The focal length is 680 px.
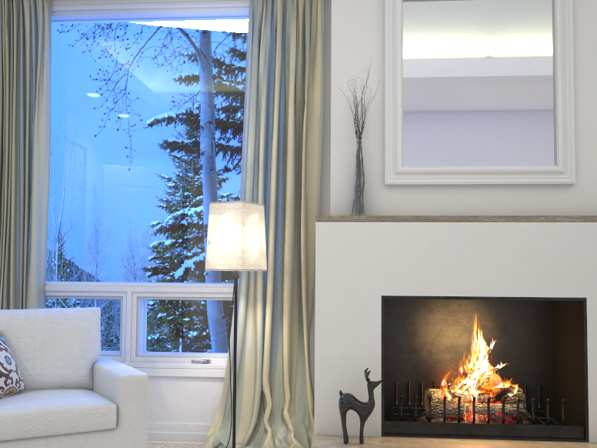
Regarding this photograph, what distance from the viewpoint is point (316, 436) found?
2943 mm

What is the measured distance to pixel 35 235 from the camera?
3.59 meters

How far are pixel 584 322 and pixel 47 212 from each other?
8.91 feet

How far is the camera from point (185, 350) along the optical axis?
3.56 metres

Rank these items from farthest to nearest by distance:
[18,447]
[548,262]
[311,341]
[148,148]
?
[148,148] > [311,341] > [548,262] > [18,447]

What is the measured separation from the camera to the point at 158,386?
3.54 metres

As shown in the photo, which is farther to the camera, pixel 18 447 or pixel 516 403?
pixel 516 403

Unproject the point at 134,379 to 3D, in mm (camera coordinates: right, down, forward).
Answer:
(-682, 643, 2819)

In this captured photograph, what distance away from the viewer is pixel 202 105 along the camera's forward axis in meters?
3.71

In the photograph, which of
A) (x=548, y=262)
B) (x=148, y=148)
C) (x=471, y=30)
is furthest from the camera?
(x=148, y=148)

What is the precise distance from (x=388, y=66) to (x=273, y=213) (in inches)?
35.9

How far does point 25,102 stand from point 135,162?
26.1 inches

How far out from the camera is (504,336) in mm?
3369

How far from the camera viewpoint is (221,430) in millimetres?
3399

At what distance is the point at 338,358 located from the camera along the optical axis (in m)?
2.98

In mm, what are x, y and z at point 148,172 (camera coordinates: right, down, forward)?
(-817, -282, 3708)

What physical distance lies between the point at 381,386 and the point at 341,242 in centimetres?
65

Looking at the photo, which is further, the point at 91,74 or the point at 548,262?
the point at 91,74

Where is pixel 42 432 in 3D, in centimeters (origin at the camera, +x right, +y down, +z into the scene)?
(-99, 81, 262)

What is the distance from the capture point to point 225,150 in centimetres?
368

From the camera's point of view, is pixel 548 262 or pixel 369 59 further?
pixel 369 59

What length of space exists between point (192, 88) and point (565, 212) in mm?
2015

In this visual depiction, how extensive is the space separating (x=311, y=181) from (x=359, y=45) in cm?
71
